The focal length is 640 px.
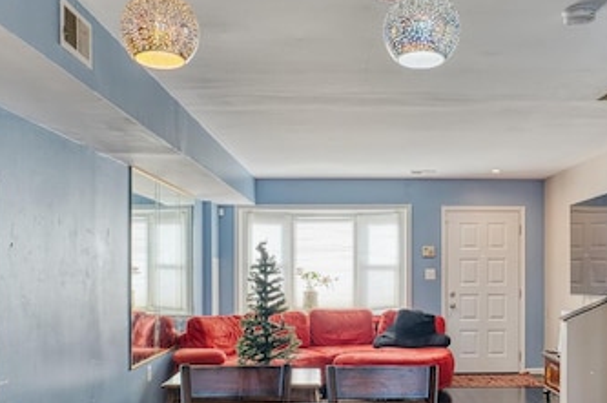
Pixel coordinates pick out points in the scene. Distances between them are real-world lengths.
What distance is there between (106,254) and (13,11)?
239cm

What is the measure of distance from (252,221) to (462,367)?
10.5ft

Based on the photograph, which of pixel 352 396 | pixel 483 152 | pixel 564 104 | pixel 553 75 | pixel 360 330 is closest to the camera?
pixel 352 396

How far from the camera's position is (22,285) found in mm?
3166

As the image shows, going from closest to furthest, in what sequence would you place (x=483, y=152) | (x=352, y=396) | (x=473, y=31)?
(x=352, y=396)
(x=473, y=31)
(x=483, y=152)

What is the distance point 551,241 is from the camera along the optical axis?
25.1 ft

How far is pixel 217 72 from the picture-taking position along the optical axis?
3601mm

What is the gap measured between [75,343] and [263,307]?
113 centimetres

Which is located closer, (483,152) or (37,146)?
(37,146)

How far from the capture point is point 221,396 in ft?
6.78

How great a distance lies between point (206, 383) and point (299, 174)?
18.9 ft

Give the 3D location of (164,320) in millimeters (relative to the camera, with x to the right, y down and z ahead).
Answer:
(-1242, 1076, 5794)

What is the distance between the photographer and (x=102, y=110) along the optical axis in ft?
10.1

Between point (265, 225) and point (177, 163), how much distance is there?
359 centimetres

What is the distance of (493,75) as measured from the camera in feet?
11.9

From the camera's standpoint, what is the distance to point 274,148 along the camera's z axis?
5985 millimetres

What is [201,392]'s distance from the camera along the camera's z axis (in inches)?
81.8

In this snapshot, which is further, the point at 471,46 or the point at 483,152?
the point at 483,152

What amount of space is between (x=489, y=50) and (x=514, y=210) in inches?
202

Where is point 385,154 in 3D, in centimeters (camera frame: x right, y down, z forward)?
(80, -45, 624)

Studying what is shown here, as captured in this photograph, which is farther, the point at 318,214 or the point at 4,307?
the point at 318,214

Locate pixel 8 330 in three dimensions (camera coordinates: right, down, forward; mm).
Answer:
(-1364, 606, 3019)

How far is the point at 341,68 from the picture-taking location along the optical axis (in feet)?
11.5
